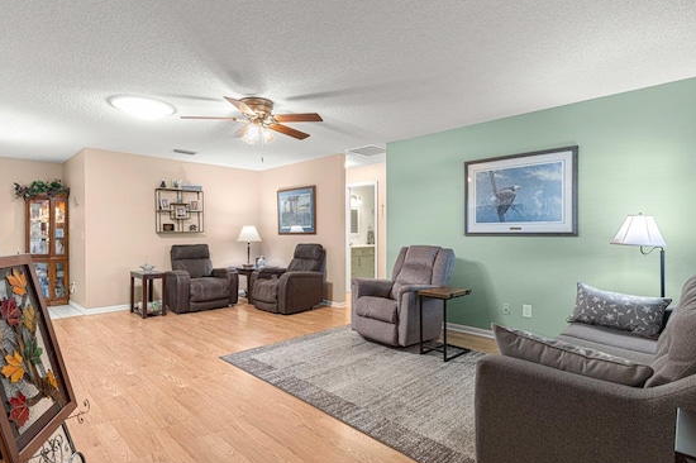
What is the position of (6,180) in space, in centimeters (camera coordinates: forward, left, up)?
(602, 548, 82)

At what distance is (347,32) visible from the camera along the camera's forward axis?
230 centimetres

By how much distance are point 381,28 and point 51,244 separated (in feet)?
21.8

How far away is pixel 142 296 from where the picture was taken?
5674mm

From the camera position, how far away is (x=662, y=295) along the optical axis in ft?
9.44

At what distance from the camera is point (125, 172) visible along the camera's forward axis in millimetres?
5791

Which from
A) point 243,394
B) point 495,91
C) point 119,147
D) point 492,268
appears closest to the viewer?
point 243,394

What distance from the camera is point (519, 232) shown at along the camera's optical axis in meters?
3.90

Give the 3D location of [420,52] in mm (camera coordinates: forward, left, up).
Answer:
(2544, -508, 1242)

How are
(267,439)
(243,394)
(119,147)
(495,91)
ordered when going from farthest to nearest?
(119,147), (495,91), (243,394), (267,439)

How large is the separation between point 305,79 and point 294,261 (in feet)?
12.3

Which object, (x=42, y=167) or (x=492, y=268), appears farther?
(x=42, y=167)

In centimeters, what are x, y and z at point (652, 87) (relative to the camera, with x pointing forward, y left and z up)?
(312, -262, 124)

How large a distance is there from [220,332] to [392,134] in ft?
10.6

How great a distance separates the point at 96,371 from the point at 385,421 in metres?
2.59

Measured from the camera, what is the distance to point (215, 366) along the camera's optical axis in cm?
332

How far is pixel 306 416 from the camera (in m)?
2.40

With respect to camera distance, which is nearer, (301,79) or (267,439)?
(267,439)

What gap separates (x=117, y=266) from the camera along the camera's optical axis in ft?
18.7

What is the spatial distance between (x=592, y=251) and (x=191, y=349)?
4.05 meters

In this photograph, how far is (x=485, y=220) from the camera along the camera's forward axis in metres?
4.16

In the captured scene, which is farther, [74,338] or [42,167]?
[42,167]

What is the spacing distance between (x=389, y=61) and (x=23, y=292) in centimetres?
254
